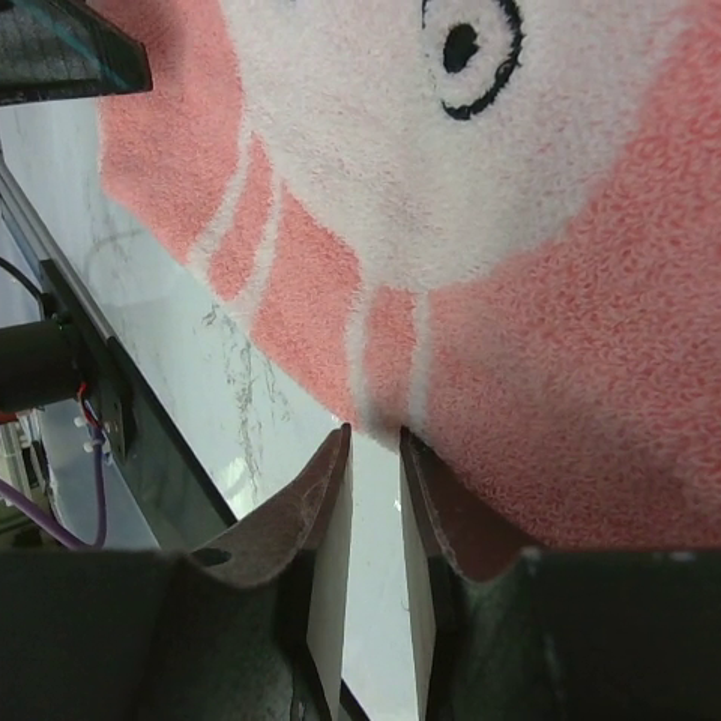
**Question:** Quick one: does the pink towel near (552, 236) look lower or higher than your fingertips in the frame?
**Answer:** higher

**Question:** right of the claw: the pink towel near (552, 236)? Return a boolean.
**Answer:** true

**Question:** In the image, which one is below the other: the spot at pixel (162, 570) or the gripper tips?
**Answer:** the spot at pixel (162, 570)

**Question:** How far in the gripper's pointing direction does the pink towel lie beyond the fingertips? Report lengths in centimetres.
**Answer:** 0.8 centimeters

